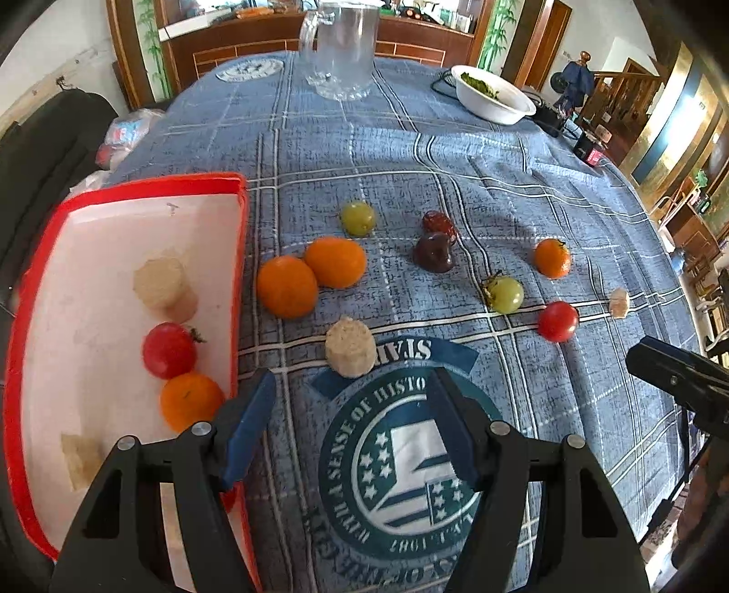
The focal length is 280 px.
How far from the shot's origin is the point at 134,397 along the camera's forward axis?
0.13 metres

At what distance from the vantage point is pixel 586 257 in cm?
21.5

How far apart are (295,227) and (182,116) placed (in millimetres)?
291

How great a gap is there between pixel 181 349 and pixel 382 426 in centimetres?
11.6

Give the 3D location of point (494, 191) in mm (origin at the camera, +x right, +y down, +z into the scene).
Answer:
(146, -109, 244)

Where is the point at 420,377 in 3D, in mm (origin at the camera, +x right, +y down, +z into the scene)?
(41, 46, 158)

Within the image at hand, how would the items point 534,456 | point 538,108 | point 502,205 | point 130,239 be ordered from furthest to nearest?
point 538,108, point 502,205, point 130,239, point 534,456

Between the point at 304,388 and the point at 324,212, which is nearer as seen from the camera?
the point at 304,388

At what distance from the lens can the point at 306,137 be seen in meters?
0.23

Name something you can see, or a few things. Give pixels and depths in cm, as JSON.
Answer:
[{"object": "red tray", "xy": [136, 187], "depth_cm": 16.8}]

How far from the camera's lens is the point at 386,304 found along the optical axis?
0.18 meters

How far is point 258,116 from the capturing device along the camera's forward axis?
0.28m

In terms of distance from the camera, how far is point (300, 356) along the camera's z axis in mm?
158

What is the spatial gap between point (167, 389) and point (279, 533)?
98 millimetres

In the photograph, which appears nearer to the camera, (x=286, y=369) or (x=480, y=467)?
(x=480, y=467)

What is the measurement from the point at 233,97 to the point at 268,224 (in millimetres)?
281

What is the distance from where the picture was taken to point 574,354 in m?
0.17

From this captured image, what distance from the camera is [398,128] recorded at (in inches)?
11.27
